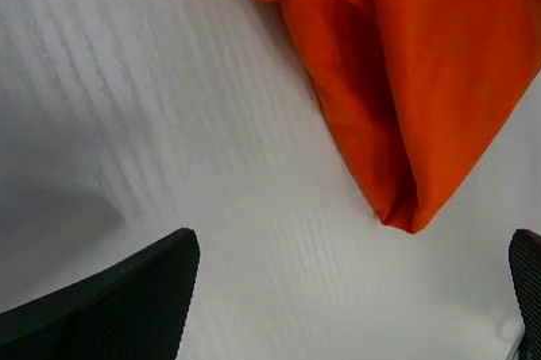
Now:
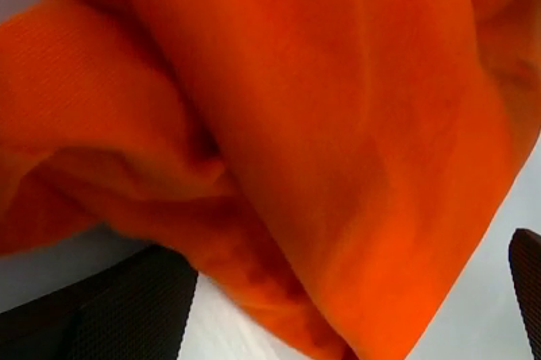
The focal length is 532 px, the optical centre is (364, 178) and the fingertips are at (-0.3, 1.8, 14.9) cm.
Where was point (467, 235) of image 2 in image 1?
[497, 111]
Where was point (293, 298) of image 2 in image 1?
[372, 122]
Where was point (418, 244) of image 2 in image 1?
[467, 96]
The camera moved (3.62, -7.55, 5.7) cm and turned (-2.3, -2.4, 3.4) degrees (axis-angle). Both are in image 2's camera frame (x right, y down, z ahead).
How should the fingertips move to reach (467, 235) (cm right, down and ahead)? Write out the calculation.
Match in image 1: (497, 111)
Lens distortion: small
With the camera's turn undone = (497, 111) rotated by (2.3, 2.4, -3.4) degrees = (517, 80)
Disparity in y = 80 - 235 = -155 px
Pixels from centre = 80 - 178 = -98 px
Depth = (focal length * move down - pixels from centre * move ahead) / disparity = (532 * (-7.55) - (-98) * 5.7) / (-155) = (-4016.6 - (-558.6)) / (-155) = -3458 / (-155) = 22.3 cm
Right of the camera = (x - centre x) * depth / focal length = (467 - 364) * 22.3 / 532 = 4.3 cm
Down from the camera = (y - centre y) * depth / focal length = (235 - 178) * 22.3 / 532 = 2.4 cm
From the fingertips = (right, down, depth) - fingertips = (4.3, 2.4, 22.3) - (-0.3, 1.8, 14.9) = (4.6, 0.6, 7.4) cm
Between the fingers? no
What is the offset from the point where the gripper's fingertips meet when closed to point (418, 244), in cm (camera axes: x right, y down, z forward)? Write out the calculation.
Match in image 1: (467, 96)
Lens distortion: small
With the camera's turn undone = (467, 96) rotated by (2.3, 2.4, -3.4) degrees = (485, 66)
Disparity in y = 66 - 244 = -178 px
Pixels from centre = 66 - 178 = -112 px
Depth = (focal length * move down - pixels from centre * move ahead) / disparity = (532 * (-7.55) - (-112) * 5.7) / (-178) = (-4016.6 - (-638.4)) / (-178) = -3378.2 / (-178) = 19.0 cm
Right of the camera = (x - centre x) * depth / focal length = (418 - 364) * 19.0 / 532 = 1.9 cm
Down from the camera = (y - centre y) * depth / focal length = (244 - 178) * 19.0 / 532 = 2.4 cm
From the fingertips = (right, down, depth) - fingertips = (1.9, 2.4, 19.0) - (-0.3, 1.8, 14.9) = (2.2, 0.6, 4.1) cm
Between the fingers? no
